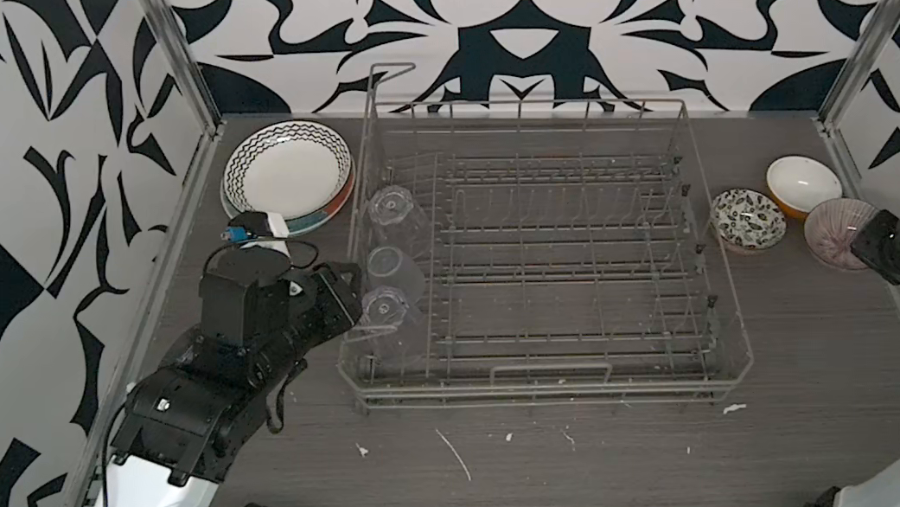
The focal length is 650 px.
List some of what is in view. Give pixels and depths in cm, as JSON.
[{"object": "grey wire dish rack", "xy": [520, 253], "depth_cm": 100.0}, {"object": "clear faceted plastic cup", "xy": [466, 322], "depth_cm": 98.7}]
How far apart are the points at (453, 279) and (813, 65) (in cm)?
76.4
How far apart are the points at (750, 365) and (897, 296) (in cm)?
44.9
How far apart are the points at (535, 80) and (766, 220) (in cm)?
46.8
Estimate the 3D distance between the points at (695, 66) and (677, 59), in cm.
4.1
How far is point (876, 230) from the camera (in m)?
0.840
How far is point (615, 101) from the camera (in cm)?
126.1
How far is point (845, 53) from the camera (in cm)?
116.8
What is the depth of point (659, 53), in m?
1.180
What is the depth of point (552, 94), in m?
1.245
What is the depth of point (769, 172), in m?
1.080
